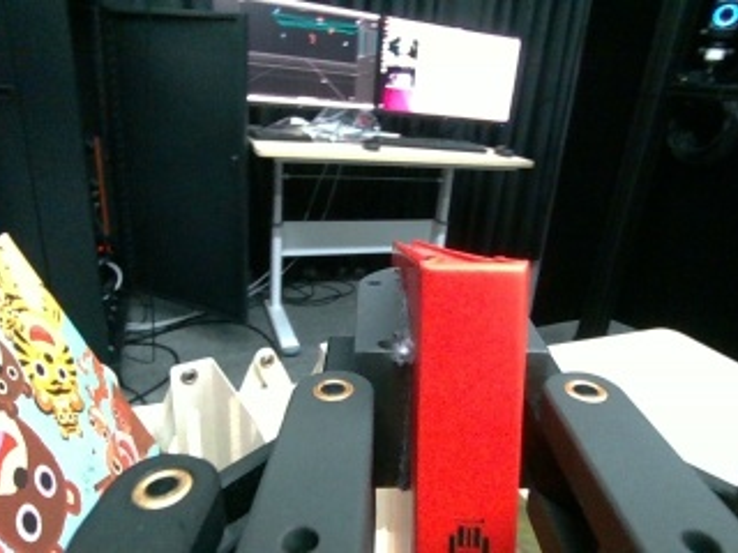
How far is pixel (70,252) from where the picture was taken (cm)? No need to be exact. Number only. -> 131
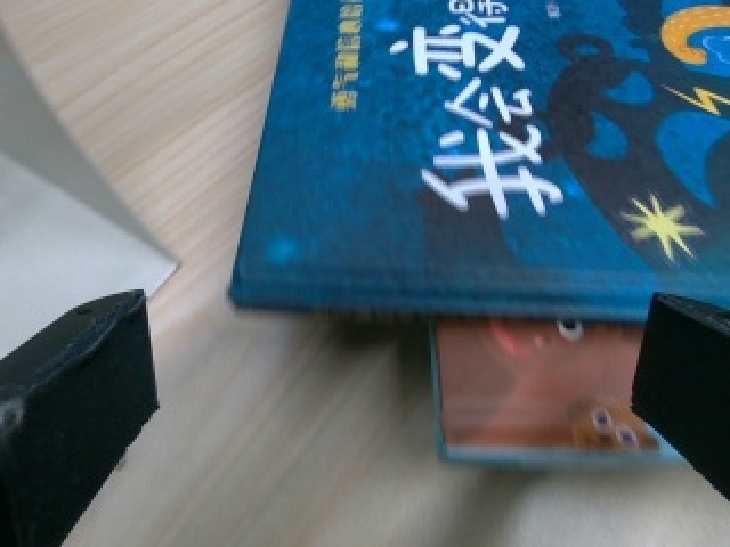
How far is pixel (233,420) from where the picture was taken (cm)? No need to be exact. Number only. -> 13
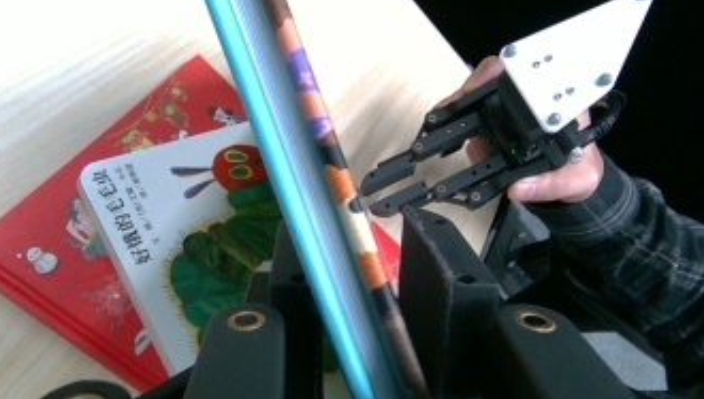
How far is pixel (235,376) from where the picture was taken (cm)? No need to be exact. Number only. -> 6
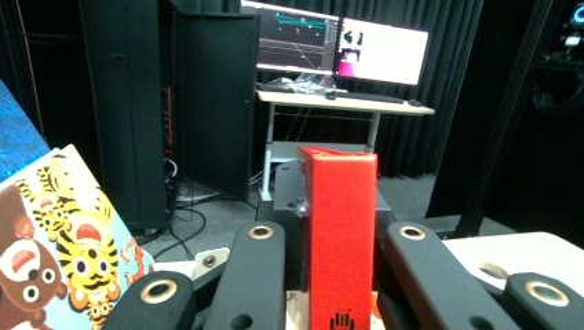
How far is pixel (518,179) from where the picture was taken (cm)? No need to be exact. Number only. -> 152
